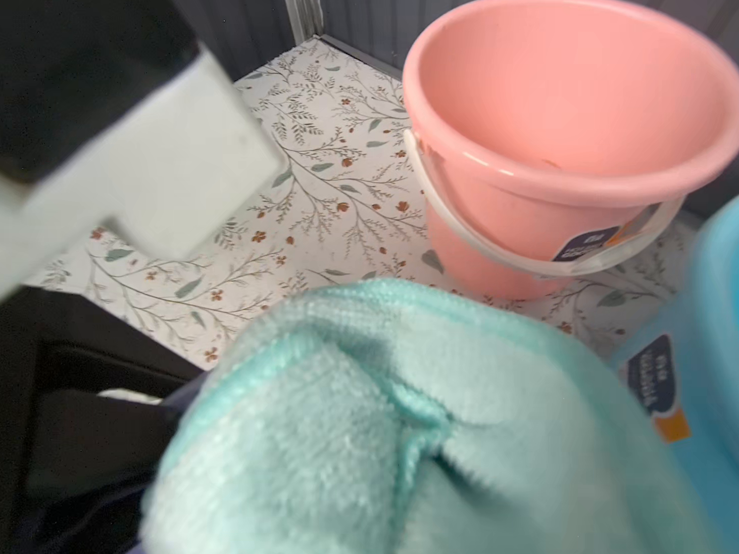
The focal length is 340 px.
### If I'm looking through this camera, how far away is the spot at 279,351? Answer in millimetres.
Somewhere near 62 mm.

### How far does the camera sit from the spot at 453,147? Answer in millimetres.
Close to 197 mm.

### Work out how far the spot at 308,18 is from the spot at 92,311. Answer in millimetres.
Looks like 707 mm.

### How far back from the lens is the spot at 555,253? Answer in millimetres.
The camera is 232 mm from the spot at 555,253.

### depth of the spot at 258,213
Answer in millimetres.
It's roughly 428 mm from the lens.

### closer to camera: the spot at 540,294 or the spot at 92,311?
It's the spot at 92,311.

